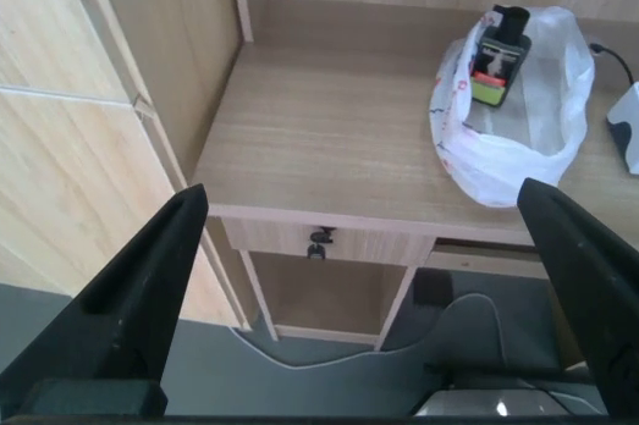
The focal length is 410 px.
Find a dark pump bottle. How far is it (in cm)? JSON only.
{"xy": [503, 44], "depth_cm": 52.7}
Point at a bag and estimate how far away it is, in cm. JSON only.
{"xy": [503, 144], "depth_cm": 43.2}
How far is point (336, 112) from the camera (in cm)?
59.2
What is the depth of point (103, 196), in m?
0.60
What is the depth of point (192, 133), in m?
0.56
